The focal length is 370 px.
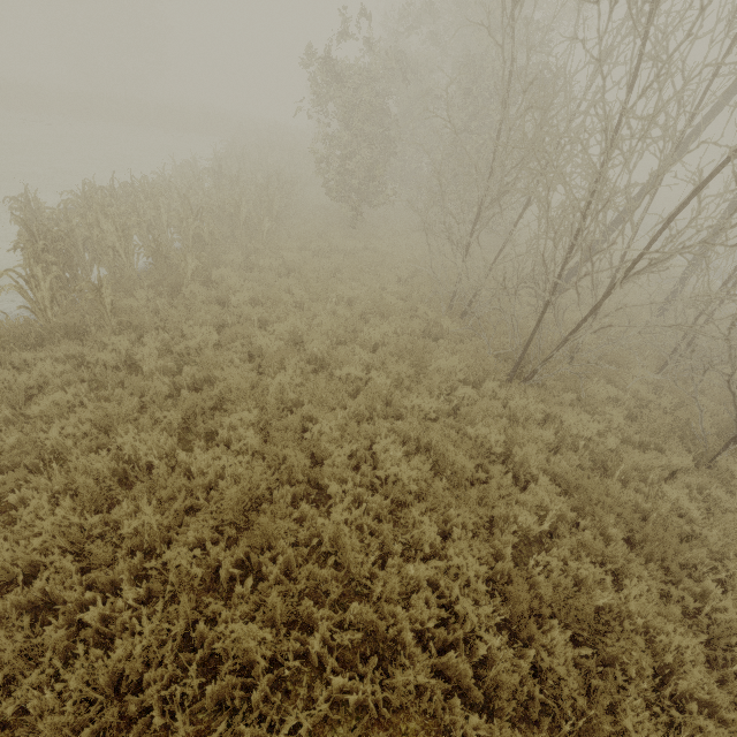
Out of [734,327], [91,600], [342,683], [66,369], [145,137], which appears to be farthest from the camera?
[145,137]

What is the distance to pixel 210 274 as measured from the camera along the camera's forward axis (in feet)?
33.6

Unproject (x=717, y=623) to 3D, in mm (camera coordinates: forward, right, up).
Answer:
(4609, 4372, -3191)

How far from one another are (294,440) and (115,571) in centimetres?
260

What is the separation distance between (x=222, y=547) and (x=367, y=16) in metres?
15.0

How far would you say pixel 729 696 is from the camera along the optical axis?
4047 mm

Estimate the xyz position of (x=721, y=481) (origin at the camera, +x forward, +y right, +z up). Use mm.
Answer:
(6457, 6185, -1988)

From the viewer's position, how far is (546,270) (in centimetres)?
664

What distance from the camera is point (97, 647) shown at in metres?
3.70

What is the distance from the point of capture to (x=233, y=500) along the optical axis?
15.1ft

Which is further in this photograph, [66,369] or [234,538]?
[66,369]

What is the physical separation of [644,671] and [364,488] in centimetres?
364

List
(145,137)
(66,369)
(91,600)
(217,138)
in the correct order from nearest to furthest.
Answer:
(91,600) < (66,369) < (145,137) < (217,138)

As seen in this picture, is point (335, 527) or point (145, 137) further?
point (145, 137)

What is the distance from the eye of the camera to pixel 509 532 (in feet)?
17.1

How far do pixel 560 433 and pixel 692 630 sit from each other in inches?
126

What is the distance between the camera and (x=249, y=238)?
11594 mm

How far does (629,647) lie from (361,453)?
396cm

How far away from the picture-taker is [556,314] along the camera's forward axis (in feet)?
24.5

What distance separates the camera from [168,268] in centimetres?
984

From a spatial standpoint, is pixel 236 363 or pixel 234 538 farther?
pixel 236 363
